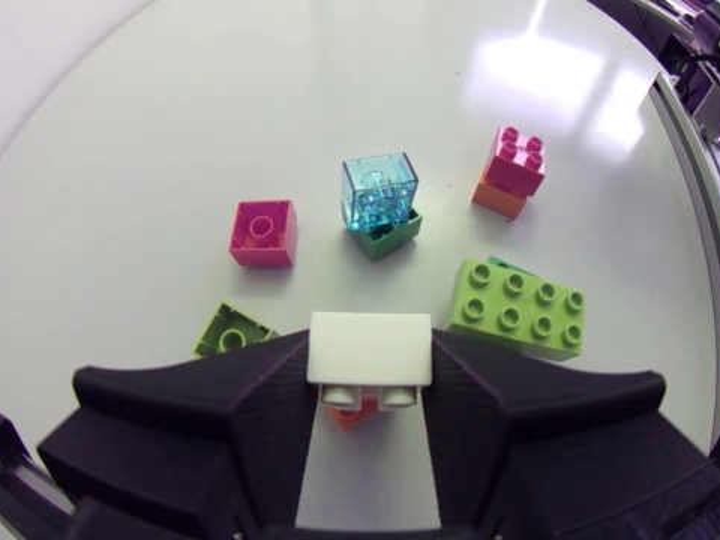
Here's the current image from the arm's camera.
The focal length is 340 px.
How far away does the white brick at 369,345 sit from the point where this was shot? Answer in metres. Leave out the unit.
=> 0.084
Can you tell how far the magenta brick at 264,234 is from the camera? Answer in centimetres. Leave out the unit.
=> 18.2
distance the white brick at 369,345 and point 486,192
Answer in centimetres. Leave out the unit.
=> 14.5
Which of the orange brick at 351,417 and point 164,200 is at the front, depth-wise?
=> orange brick at 351,417
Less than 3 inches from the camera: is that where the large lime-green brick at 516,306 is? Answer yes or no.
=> No
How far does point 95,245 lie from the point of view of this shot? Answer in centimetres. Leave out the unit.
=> 19.7
